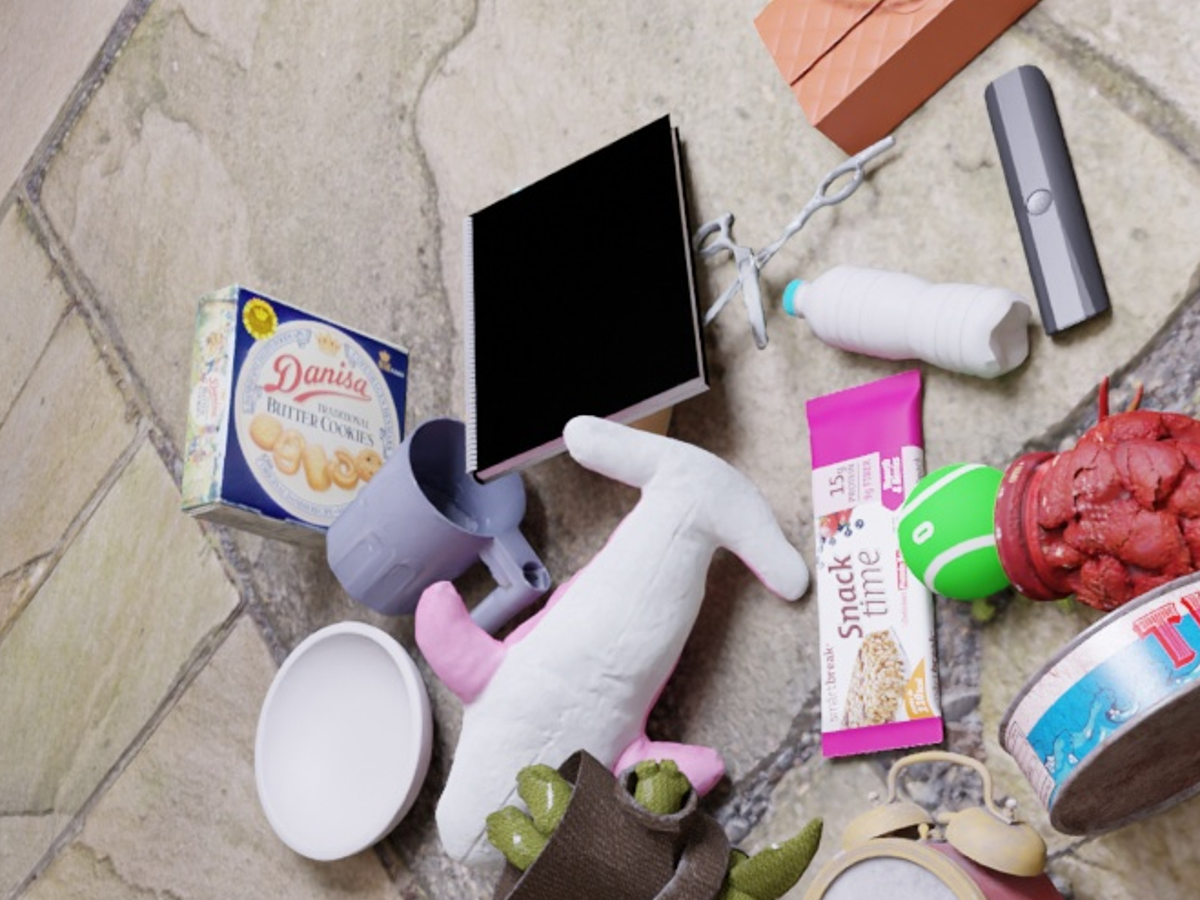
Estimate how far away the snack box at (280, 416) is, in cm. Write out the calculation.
Opposite edges: (293, 307), (295, 543)
Physical span ≈ 15.1 cm
Apparent span = √((295 − 293)² + (543 − 307)²) = 236 px
Focal length ≈ 1670 px
Depth = focal length × physical span / apparent span = 1670 × 15.1 / 236 = 106.9 cm
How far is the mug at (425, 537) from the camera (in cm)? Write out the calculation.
Opposite edges: (386, 461), (539, 601)
Physical span ≈ 12.6 cm
Apparent span = √((539 − 386)² + (601 − 461)²) = 207 px
Depth = focal length × physical span / apparent span = 1670 × 12.6 / 207 = 101.7 cm
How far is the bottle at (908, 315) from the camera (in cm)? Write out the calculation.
Opposite edges: (784, 293), (1028, 342)
Physical span ≈ 12.8 cm
Apparent span = √((1028 − 784)² + (342 − 293)²) = 249 px
Depth = focal length × physical span / apparent span = 1670 × 12.8 / 249 = 85.8 cm
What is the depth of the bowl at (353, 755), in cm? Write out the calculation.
Opposite edges: (338, 622), (338, 861)
Physical span ≈ 15.1 cm
Apparent span = 861 − 622 = 239 px
Depth = focal length × physical span / apparent span = 1670 × 15.1 / 239 = 105.5 cm
